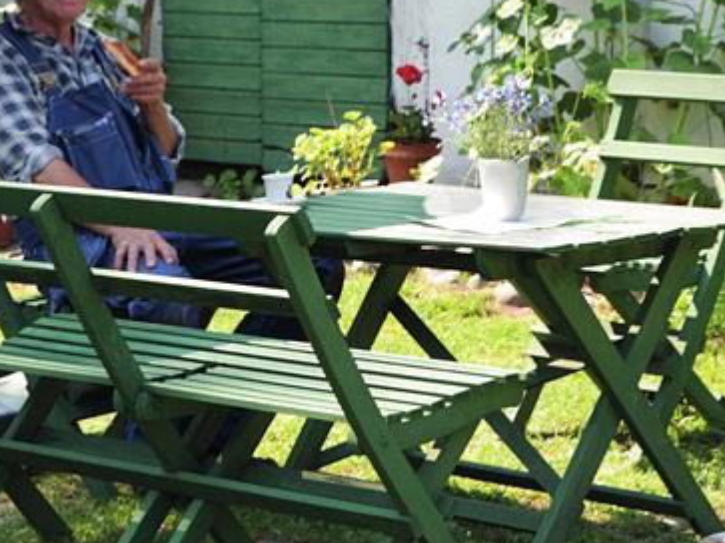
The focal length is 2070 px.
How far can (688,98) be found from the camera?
4.89 meters

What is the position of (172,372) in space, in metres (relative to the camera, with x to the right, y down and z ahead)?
(-0.36, 0.19, 3.92)

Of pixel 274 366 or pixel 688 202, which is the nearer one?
pixel 274 366

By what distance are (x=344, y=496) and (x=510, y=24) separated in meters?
3.81

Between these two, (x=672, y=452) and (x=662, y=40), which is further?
(x=662, y=40)

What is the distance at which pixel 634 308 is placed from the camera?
481 centimetres

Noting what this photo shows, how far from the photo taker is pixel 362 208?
4.57 meters

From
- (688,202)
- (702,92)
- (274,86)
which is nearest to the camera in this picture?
(702,92)

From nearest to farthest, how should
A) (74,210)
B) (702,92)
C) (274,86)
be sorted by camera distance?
(74,210) → (702,92) → (274,86)

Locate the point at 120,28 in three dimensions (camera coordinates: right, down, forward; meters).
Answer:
(-1.02, -1.03, 8.71)

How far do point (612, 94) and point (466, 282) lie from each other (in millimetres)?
2203

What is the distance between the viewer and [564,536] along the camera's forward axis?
4.23m

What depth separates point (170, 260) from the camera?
4592 millimetres

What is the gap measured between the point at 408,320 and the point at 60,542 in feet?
3.32

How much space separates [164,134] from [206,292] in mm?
1492

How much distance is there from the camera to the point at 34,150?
4653 mm

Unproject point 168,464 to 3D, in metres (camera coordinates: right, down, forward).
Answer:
(-0.37, 0.37, 3.99)

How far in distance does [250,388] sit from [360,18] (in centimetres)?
451

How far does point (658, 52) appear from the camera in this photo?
7.15m

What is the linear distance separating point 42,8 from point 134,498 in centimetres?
119

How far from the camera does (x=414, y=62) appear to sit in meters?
8.00

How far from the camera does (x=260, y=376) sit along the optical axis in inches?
154

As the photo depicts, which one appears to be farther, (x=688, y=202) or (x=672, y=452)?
(x=688, y=202)
